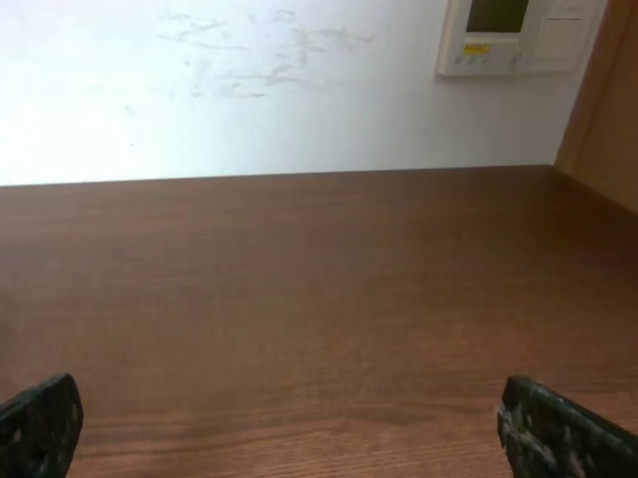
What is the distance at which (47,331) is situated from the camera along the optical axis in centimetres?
33.6

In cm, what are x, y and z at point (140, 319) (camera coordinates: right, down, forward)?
(-15.2, 6.8, 35.7)

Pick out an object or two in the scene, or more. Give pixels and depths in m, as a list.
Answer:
- wall panel [513, 32]: 0.613 m

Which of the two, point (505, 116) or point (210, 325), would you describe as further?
point (505, 116)

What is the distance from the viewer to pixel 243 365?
0.32m

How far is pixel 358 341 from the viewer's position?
35.6 centimetres

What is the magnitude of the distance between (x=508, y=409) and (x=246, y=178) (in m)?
0.56

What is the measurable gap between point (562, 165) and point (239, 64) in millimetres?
554

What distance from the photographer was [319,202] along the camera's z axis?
571 mm

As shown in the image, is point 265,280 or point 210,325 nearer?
point 210,325

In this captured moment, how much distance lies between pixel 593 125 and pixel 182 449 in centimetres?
73.2

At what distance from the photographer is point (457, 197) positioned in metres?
0.62

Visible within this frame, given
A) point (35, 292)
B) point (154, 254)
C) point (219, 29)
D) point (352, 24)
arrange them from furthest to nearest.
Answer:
point (352, 24) → point (219, 29) → point (154, 254) → point (35, 292)

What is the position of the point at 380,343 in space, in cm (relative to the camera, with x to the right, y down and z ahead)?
(5.0, 8.5, 35.7)

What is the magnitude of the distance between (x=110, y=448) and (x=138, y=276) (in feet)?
0.60

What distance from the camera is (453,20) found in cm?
58.3

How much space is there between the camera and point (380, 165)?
2.232 ft

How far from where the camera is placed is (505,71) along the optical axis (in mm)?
643
